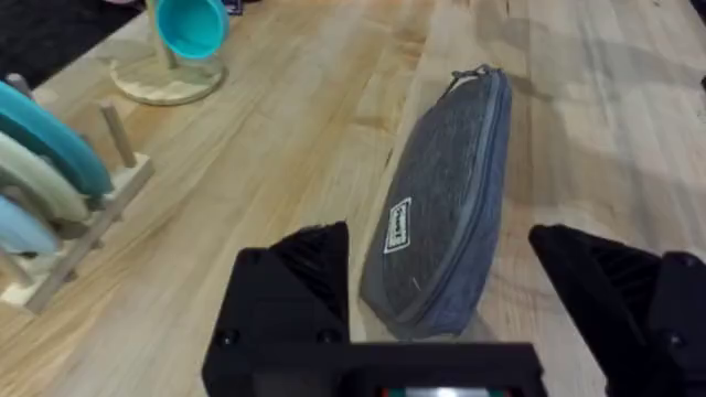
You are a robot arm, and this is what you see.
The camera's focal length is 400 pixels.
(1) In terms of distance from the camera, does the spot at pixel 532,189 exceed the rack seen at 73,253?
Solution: Yes.
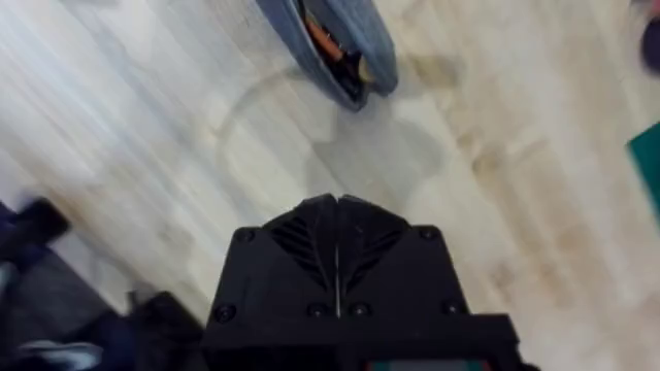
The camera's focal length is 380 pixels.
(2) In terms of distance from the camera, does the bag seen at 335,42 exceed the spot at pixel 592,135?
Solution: No.
